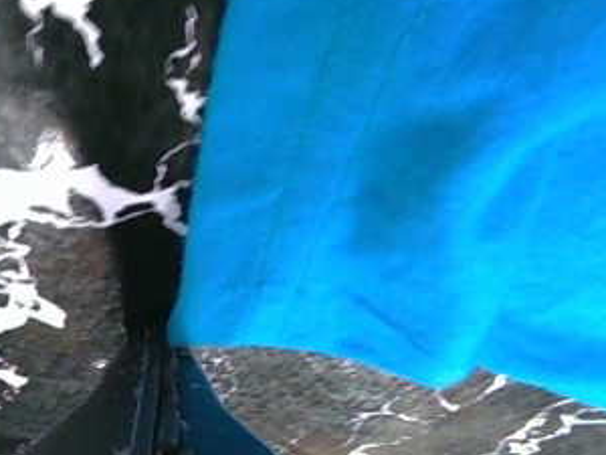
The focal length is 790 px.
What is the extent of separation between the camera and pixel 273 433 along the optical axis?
18.6cm

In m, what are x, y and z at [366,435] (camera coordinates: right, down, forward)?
(0.015, 0.050, 0.193)

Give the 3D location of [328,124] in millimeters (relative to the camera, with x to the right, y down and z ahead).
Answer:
(3, -13, 99)

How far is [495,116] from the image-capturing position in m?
0.09

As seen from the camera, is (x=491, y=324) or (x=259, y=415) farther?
(x=259, y=415)

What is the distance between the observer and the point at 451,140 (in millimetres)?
96

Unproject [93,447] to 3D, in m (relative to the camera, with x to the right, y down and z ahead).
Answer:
(-0.024, 0.025, 0.086)

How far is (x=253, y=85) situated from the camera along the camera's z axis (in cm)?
9.6

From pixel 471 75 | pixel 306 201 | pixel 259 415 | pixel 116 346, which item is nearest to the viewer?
pixel 471 75

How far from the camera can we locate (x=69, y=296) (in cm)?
13.1

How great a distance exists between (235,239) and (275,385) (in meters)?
0.06

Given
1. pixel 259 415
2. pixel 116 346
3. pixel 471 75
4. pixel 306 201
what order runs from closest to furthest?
pixel 471 75 < pixel 306 201 < pixel 116 346 < pixel 259 415

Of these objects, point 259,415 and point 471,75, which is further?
point 259,415

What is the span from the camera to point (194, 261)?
12.0 centimetres

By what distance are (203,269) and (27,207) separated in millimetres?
28

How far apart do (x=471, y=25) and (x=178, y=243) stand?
5.7cm

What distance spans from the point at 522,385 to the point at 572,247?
0.219ft

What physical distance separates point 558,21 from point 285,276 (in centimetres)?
5.6

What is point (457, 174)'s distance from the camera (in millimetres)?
100

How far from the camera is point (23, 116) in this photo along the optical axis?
9.8 cm

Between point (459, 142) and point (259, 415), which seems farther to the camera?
point (259, 415)

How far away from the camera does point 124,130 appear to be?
0.10m

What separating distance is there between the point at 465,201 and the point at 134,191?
1.78 inches
